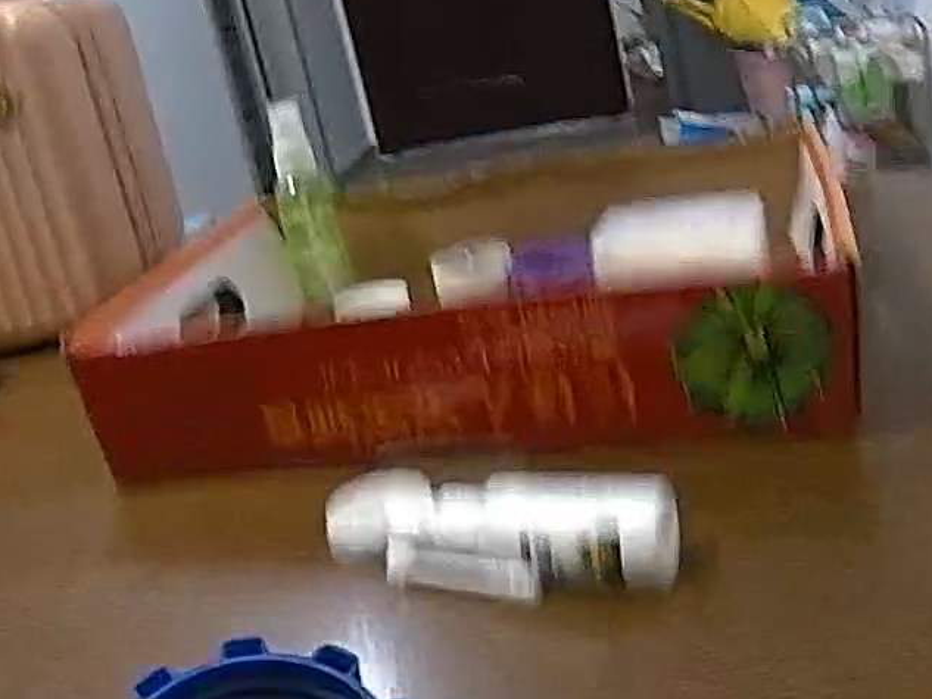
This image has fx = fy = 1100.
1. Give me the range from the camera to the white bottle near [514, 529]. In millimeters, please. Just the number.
338
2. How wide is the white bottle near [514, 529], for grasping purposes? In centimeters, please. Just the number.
4.1
